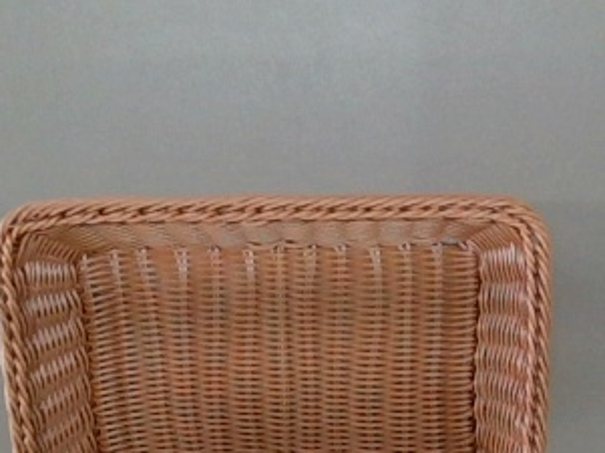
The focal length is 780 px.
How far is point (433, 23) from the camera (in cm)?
50.2
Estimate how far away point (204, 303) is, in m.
0.537
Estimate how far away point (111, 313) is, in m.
0.538
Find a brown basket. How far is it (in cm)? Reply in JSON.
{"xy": [256, 379], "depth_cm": 55.0}
